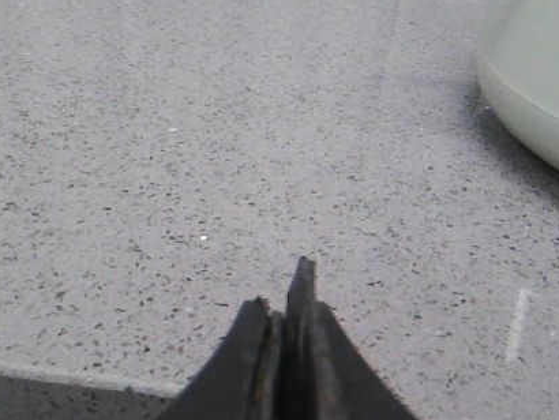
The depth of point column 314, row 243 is 24.3 centimeters.
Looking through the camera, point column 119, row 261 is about 22.3 centimeters away.
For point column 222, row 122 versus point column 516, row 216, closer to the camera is point column 516, row 216.
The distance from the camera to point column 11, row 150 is 27.8 centimeters.
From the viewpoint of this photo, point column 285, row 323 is 12.3 centimeters away.
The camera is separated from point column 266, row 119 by 33.0 centimeters.
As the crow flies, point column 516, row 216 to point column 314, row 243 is 9.1 centimeters.
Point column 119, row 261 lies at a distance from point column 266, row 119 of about 13.1 centimeters.
